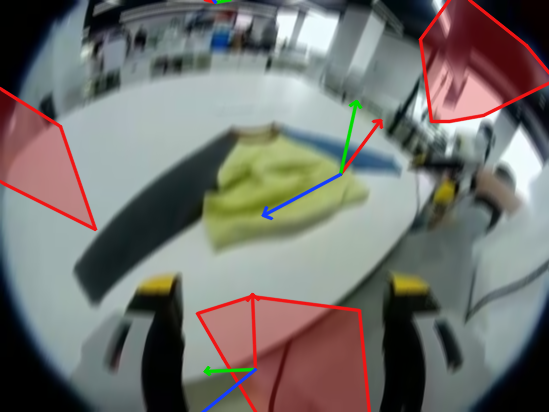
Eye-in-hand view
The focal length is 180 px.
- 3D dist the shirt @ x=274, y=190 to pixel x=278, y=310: 19 cm
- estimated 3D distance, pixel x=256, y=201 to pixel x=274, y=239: 7 cm
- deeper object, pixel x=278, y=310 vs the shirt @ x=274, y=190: The shirt @ x=274, y=190
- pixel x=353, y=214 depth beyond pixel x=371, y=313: 11 cm
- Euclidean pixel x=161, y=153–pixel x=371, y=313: 52 cm
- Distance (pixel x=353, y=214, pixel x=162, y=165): 41 cm
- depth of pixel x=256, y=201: 29 cm
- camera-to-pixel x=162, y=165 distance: 31 cm
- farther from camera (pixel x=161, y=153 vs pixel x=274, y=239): Pixel x=161, y=153
